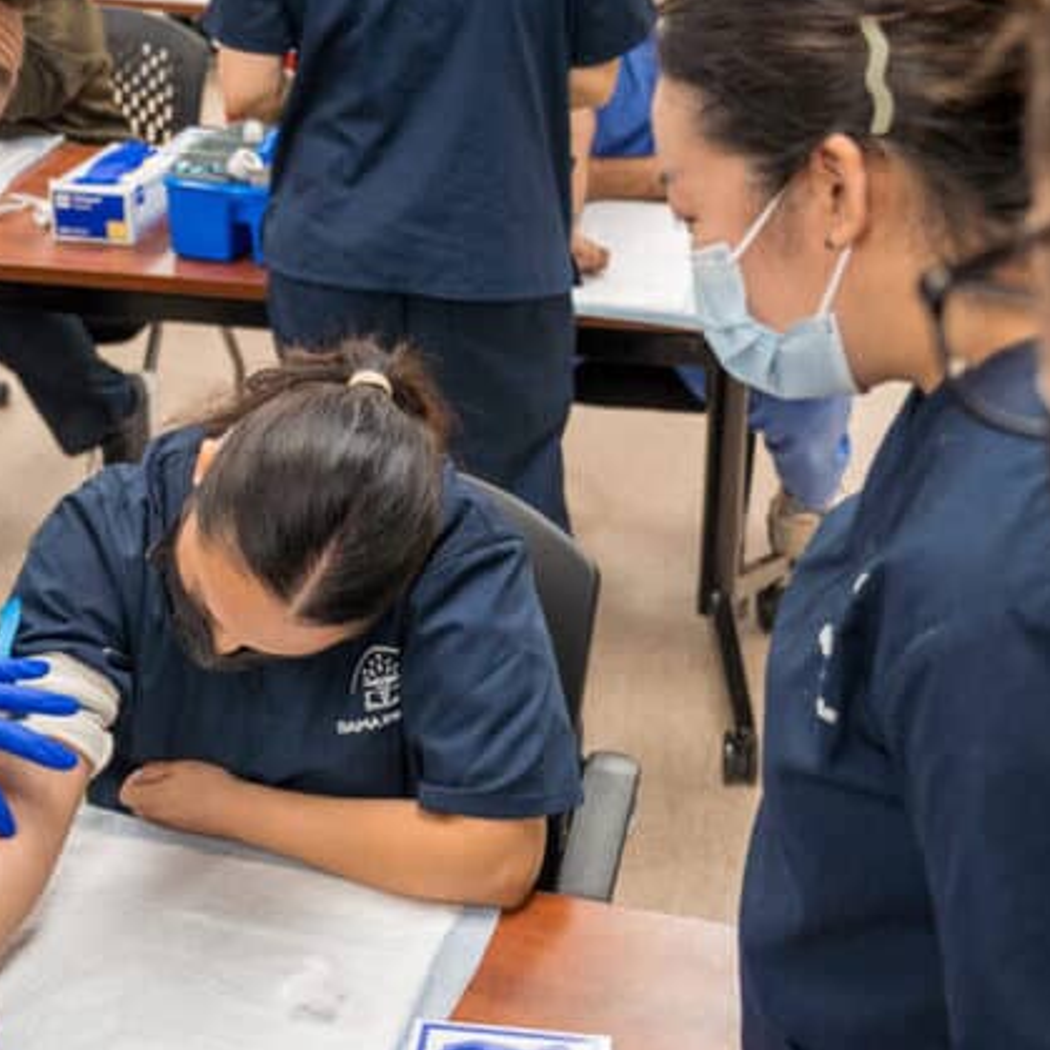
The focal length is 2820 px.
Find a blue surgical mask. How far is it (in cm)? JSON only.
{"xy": [760, 344], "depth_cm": 138.4}
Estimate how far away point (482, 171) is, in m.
2.176
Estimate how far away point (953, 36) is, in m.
1.182
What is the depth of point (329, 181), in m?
2.222
